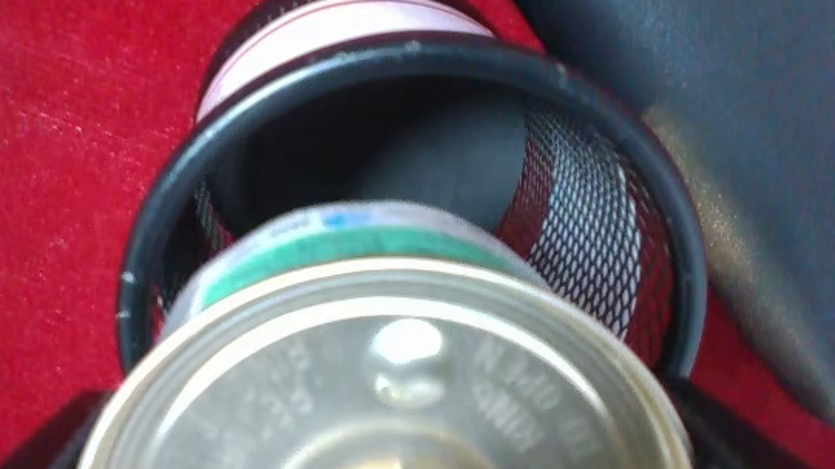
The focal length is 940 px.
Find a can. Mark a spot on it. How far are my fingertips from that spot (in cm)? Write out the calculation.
Where the fingertips would meet: pixel (363, 447), depth ~ 12.0 cm
Can: pixel (391, 418), depth ~ 10.0 cm
Forward = object depth - fingertip depth = 10.0 - 12.0 = -2.0 cm
Right of the fingertips ~ 0.3 cm
Down from the fingertips ~ -0.8 cm
Distance = sqrt(forward**2 + right**2 + down**2) = sqrt((-2.0)**2 + 0.3**2 + (-0.8)**2) = 2.2 cm
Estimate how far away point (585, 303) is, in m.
0.176
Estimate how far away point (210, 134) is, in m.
0.132
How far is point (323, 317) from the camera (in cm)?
9.6
